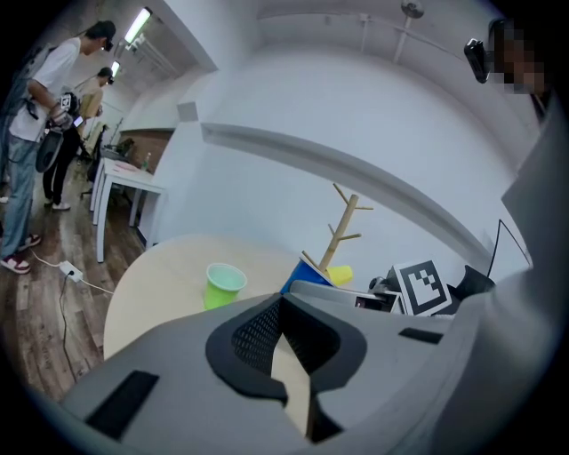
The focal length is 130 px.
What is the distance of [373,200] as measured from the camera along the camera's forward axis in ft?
2.75

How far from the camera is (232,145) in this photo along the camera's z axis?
3.719 feet

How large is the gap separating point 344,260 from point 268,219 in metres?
0.64

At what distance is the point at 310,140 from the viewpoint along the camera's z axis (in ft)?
2.63

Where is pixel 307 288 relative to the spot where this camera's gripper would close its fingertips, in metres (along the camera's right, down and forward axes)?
(0.020, 0.017, 0.029)

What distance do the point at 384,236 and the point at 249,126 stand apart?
4.355 feet

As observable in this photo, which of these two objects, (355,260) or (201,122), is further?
(201,122)

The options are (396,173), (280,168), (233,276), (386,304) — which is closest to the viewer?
(386,304)

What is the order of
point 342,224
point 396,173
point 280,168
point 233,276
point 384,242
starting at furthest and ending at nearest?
point 280,168 → point 384,242 → point 396,173 → point 342,224 → point 233,276

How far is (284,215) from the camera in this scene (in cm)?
98.9

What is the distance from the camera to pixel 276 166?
40.10 inches

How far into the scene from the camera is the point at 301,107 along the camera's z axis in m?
0.82

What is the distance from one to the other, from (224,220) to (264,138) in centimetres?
78.9

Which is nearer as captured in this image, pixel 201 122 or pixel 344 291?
pixel 344 291

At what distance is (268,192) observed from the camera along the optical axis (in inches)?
40.26

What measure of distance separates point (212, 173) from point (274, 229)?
2.695ft

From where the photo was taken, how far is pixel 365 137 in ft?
2.33

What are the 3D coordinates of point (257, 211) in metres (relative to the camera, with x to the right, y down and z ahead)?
(-0.191, -0.103, 1.038)

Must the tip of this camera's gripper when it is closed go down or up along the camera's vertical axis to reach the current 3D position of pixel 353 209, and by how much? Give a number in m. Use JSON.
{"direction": "up", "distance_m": 0.094}

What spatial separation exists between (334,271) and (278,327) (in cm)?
29.3

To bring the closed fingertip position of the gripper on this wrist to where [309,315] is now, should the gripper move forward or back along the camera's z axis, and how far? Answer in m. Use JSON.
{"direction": "back", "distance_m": 0.040}

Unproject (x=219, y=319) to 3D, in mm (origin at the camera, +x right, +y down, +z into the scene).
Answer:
(-36, 54, 63)

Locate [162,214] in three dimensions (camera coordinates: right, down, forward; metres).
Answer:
(-1.271, -0.111, 1.149)

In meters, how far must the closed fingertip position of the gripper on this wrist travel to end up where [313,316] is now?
0.04

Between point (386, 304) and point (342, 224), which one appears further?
point (342, 224)

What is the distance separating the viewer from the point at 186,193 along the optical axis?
4.115 ft

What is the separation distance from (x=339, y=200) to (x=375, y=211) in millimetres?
278
